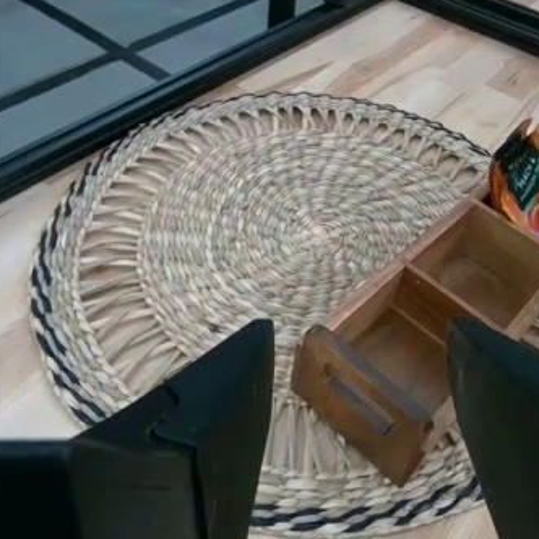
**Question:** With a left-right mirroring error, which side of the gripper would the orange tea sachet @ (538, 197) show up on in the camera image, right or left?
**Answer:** left

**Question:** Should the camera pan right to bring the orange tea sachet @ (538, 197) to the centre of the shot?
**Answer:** yes

